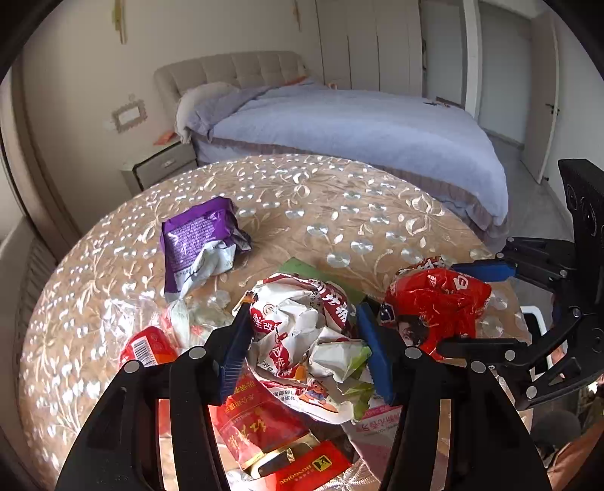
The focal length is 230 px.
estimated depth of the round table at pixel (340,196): 326 millimetres
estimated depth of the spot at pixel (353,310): 112 millimetres
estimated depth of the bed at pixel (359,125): 826 millimetres
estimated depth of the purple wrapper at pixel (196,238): 209 millimetres
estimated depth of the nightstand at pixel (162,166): 1217 millimetres
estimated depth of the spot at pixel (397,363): 71 millimetres
